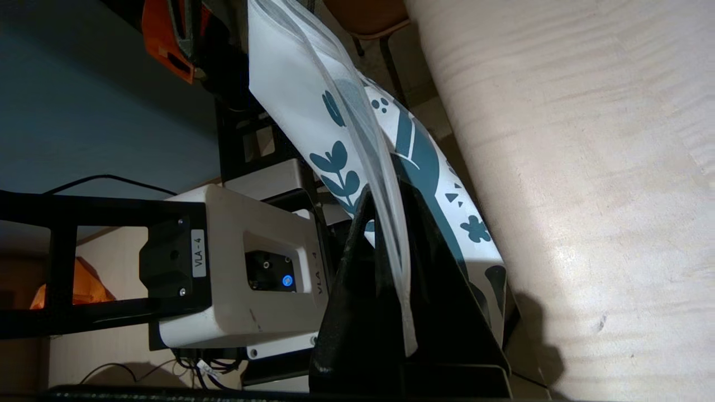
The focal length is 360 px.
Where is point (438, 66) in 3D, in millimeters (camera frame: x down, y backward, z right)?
(-121, -327, 71)

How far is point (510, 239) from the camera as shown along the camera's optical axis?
26.8 centimetres

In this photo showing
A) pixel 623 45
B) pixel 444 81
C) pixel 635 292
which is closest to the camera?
pixel 635 292

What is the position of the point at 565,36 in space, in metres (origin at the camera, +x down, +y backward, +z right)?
(-0.129, -0.281, 0.161)

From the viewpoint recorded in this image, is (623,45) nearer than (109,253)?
Yes

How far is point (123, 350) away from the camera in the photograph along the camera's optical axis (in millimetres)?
1397

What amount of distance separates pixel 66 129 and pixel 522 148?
1059mm

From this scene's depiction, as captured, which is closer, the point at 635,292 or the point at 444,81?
the point at 635,292

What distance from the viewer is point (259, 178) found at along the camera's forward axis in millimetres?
575

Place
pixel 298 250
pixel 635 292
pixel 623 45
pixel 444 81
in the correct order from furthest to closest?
pixel 298 250
pixel 444 81
pixel 623 45
pixel 635 292

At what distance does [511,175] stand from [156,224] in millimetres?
290

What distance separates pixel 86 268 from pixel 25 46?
113.4cm

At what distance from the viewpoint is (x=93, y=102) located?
85.2cm

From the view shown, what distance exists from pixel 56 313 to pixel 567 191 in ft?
1.166

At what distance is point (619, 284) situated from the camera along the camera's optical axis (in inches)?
9.06

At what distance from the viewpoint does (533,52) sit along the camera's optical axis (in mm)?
287

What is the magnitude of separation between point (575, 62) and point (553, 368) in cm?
22.4

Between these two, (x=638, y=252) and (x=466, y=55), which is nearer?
(x=638, y=252)

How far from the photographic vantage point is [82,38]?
2.378 feet

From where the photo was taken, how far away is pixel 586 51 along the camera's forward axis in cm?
27.2

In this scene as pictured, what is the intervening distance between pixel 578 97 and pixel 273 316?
1.093ft

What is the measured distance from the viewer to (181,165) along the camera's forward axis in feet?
3.933

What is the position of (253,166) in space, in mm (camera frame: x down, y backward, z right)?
(-56, -588, -173)
